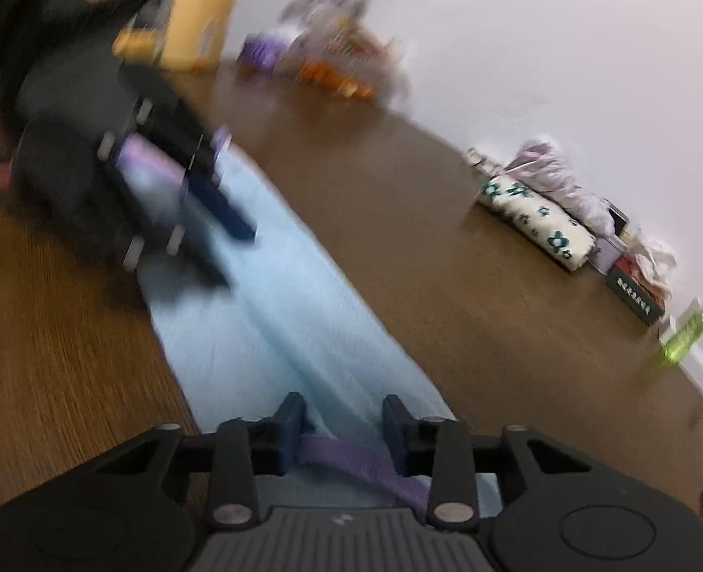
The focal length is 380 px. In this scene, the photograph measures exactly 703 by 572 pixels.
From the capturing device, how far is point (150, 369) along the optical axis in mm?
167

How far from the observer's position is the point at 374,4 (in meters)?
0.816

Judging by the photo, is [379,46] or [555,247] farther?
[379,46]

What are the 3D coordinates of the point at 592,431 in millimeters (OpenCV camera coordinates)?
(184, 106, 232)

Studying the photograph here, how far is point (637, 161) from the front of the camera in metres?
0.489

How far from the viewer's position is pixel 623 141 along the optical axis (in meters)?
0.499

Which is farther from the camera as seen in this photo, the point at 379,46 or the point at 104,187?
the point at 379,46

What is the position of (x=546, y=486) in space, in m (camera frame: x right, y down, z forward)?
(0.038, 0.037, 0.058)

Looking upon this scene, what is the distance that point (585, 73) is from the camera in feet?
1.691

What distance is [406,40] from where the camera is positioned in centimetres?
78.4

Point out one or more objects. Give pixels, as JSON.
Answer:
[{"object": "purple band", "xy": [361, 463]}]

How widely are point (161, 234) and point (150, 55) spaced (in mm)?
630

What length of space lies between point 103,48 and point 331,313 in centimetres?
21.3

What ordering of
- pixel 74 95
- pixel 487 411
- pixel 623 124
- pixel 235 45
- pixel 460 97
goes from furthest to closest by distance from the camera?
pixel 235 45 → pixel 460 97 → pixel 623 124 → pixel 487 411 → pixel 74 95

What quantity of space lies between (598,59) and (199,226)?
0.703m

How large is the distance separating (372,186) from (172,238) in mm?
283

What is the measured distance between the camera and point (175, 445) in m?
0.076

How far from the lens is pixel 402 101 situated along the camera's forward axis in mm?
836
